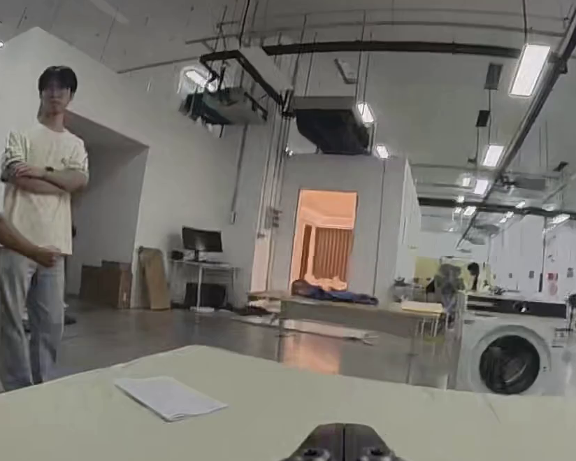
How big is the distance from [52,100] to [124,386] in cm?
161.1

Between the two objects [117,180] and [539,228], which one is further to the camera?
[539,228]

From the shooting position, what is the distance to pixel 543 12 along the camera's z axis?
4.803 m

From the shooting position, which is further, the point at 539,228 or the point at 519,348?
the point at 539,228

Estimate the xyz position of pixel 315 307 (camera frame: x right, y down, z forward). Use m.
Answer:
(0.139, 0.396, 2.010)

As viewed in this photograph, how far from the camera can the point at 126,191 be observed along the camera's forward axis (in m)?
5.579

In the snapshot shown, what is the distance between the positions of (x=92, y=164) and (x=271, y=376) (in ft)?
19.378

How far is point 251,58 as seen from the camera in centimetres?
479.8

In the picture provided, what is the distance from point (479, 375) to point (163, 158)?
17.472 ft

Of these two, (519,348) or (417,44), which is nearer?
(519,348)

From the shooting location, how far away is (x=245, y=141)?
7.340m

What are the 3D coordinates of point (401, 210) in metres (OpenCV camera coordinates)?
(2.041, -0.369, 6.949)

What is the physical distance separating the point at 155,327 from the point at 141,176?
2.286m

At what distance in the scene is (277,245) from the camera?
7563 mm

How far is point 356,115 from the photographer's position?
610.4 centimetres

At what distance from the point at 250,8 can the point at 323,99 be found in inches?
92.71

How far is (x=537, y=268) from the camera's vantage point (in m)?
7.478

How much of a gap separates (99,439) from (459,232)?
8.627m

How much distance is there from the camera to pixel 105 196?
5704 mm

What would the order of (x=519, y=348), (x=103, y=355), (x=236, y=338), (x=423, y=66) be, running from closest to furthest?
(x=519, y=348) → (x=103, y=355) → (x=236, y=338) → (x=423, y=66)

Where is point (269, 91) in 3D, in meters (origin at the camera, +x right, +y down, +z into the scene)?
(-0.332, -2.220, 6.151)

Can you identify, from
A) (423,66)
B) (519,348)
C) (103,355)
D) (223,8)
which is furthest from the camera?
(423,66)

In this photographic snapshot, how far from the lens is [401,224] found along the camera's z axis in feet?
22.784
